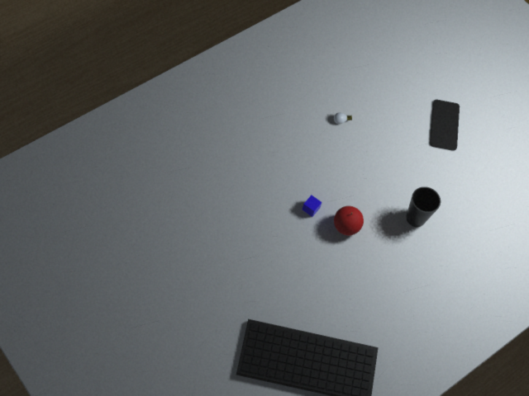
<question>Estimate how far from the lens the keyboard at (307, 360) is. Give it in m. Number only.</question>
<answer>1.9</answer>
<question>I'm wondering how far the cube at (312, 205) is from the spot at pixel (62, 200). Give it in m. Number only.</question>
<answer>0.6</answer>
<question>What is the distance between the camera and the cup at (424, 204)? Give it in m. Number only.</question>
<answer>2.1</answer>
